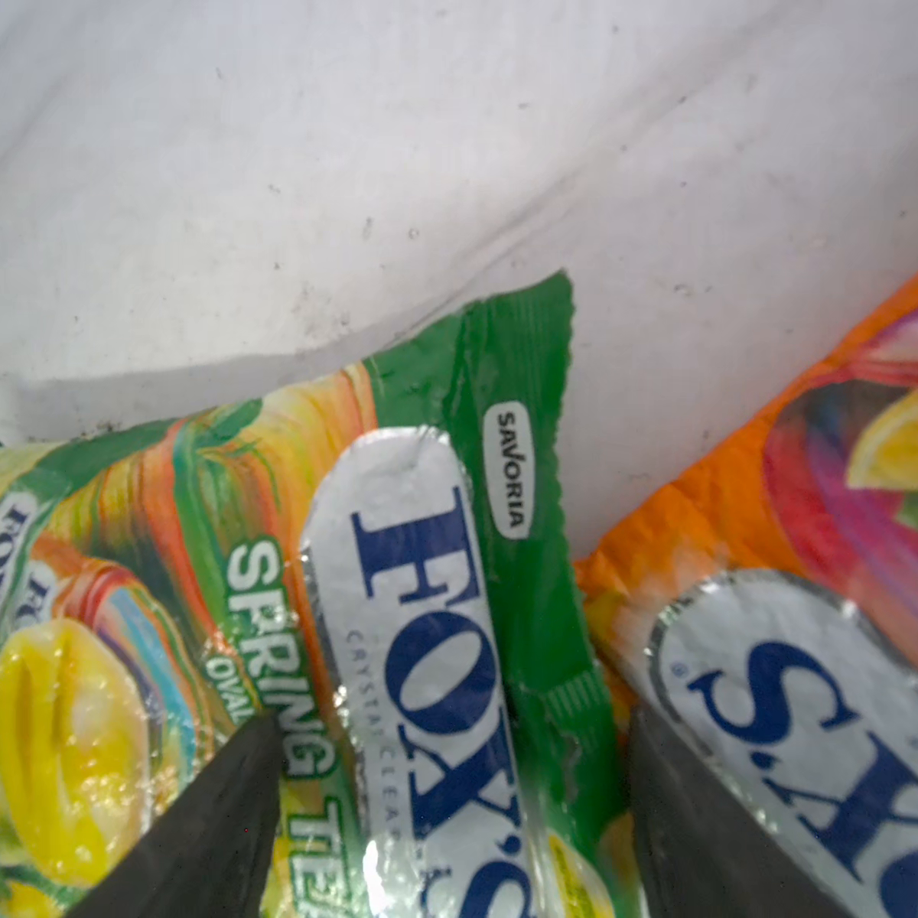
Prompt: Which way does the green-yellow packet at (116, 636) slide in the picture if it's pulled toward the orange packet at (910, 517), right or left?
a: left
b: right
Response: b: right

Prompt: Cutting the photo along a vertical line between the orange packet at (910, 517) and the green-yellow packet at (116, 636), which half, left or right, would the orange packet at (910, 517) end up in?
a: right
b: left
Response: a: right

